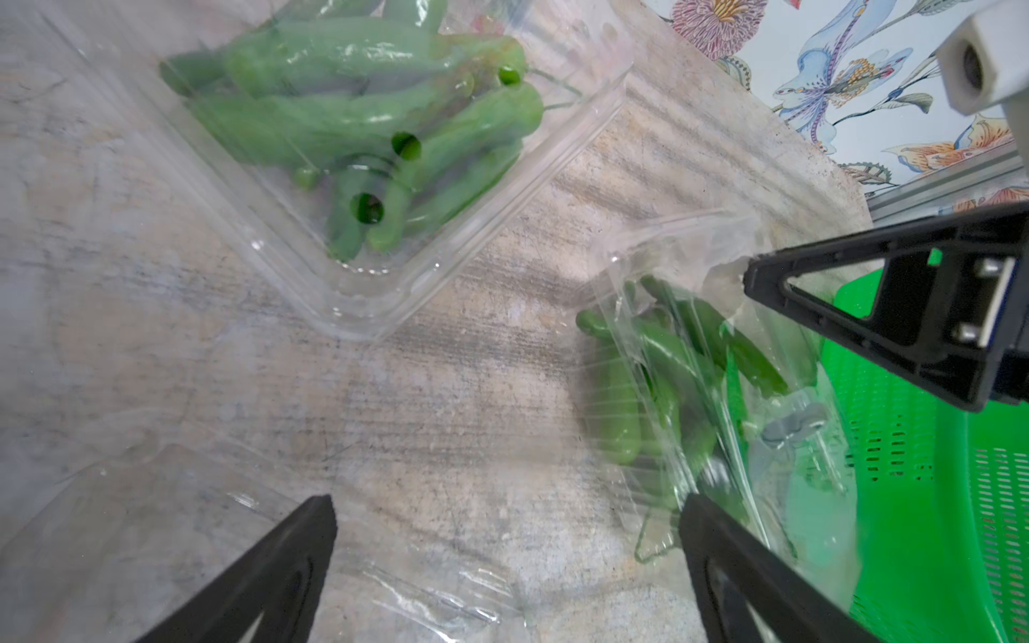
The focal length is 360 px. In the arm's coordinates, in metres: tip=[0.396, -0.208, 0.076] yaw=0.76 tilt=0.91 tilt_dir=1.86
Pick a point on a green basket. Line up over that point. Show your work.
Green basket: at (927, 499)
Spot straight below the gripper: (431, 490)
Offset right in the picture ≈ 0.234 m
Offset up in the picture ≈ -0.011 m
Picture right, in the arm's axes = (cos(yaw), sin(yaw)) = (cos(0.76), sin(0.76)) = (0.725, 0.689)
Picture up, in the arm's axes = (-sin(yaw), cos(yaw)) = (-0.689, 0.725)
Move = offset right × picture right + offset up × picture up = 0.234 × (0.725, 0.689) + (-0.011) × (-0.689, 0.725) = (0.177, 0.153) m
New position = tip + move = (0.396, -0.208) + (0.177, 0.153) = (0.573, -0.055) m
Distance to move = √(0.177² + 0.153²) = 0.234 m
Lined up before the move (within 0.02 m)? 0.234 ≥ 0.02, so no
